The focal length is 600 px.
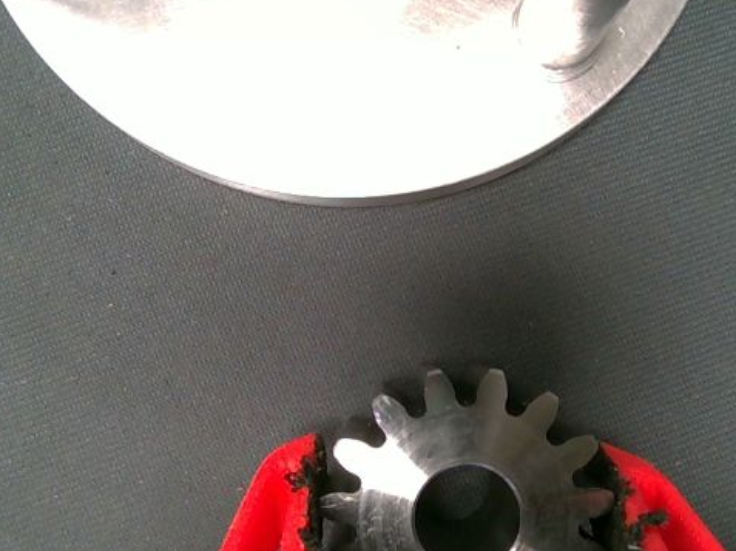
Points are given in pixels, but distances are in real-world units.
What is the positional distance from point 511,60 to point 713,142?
0.04 m

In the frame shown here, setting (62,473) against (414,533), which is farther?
(62,473)

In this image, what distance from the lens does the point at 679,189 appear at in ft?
0.36

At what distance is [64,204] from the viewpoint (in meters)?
0.11

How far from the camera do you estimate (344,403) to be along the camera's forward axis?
0.11m

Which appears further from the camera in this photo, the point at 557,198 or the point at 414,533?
the point at 557,198

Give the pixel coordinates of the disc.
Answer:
[343, 79]

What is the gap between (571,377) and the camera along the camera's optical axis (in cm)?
10.7

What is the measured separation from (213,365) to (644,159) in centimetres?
8.8

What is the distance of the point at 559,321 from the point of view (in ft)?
0.35

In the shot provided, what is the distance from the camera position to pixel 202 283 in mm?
110

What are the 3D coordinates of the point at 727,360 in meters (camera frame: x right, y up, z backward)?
(0.067, -0.016, -0.107)

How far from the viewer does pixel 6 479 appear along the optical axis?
10.7 centimetres

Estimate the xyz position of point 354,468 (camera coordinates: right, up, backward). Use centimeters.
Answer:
(-0.2, -2.8, -8.5)

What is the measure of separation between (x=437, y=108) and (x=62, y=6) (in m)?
0.07

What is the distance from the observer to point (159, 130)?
4.34 inches

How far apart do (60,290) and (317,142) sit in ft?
0.17
